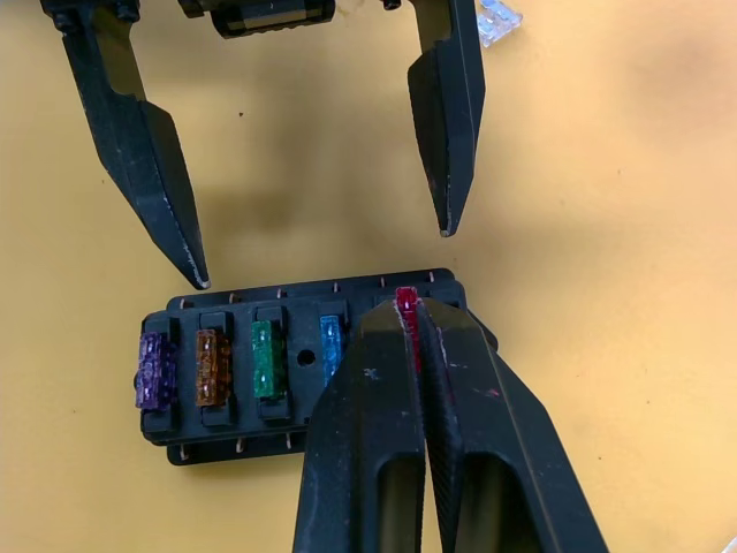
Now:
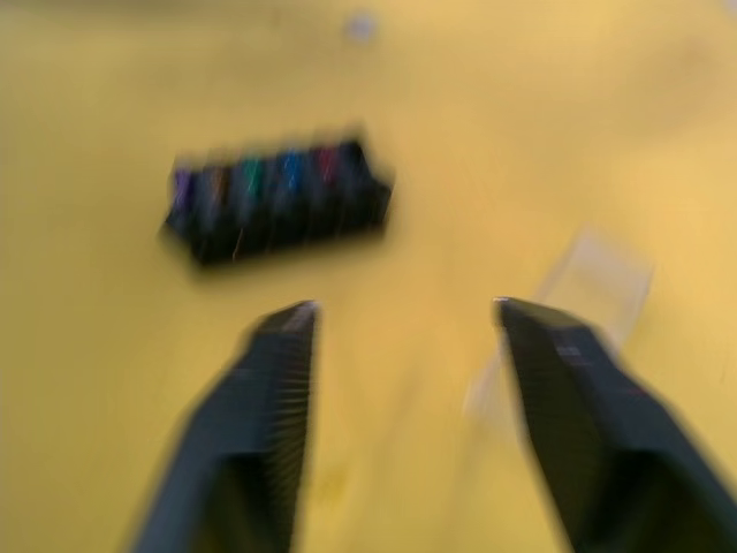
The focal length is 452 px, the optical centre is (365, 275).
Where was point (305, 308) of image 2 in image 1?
on the gripper
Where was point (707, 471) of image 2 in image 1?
on the gripper
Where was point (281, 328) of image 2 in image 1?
on the gripper
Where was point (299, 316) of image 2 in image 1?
on the gripper
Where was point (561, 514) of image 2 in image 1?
on the gripper
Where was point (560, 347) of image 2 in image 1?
on the gripper
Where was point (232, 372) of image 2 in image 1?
on the gripper
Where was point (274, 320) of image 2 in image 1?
on the gripper
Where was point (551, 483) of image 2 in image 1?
on the gripper
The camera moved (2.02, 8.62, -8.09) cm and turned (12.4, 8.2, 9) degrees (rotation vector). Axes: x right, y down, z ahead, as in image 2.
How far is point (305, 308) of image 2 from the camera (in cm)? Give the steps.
In image 1: it moves with the camera, so can't triangulate
Estimated depth ~ 9.3 cm
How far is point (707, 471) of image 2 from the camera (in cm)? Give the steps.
In image 1: it moves with the camera, so can't triangulate
Estimated depth ~ 5.8 cm
